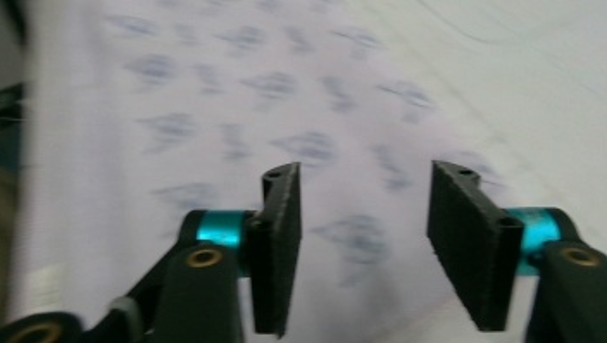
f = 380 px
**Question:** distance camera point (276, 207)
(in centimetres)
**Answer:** 8.1 cm

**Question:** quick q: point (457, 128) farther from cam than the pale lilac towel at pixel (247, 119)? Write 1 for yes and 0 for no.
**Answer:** 0

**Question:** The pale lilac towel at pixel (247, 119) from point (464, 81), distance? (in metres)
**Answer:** 0.124 m

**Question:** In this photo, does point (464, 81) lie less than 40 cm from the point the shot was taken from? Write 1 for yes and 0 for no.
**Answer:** 1

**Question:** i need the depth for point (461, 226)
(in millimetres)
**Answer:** 83 mm

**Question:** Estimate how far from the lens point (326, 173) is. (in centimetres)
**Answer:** 18.6 cm

